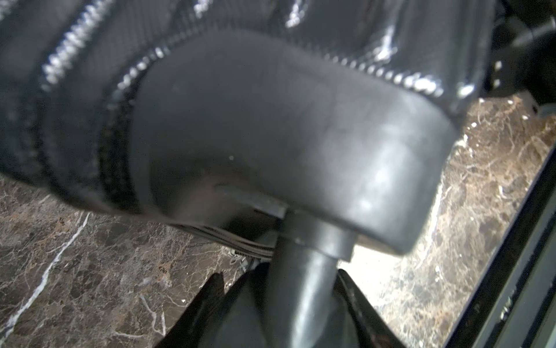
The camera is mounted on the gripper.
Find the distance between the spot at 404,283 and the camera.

0.233 m

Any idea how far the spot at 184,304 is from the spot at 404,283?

0.263 m

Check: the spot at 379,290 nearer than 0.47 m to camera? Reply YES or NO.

YES

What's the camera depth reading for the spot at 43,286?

0.235 m

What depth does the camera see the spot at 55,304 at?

0.230 m

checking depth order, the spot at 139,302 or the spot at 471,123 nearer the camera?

the spot at 139,302

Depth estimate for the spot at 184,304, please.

0.230 m

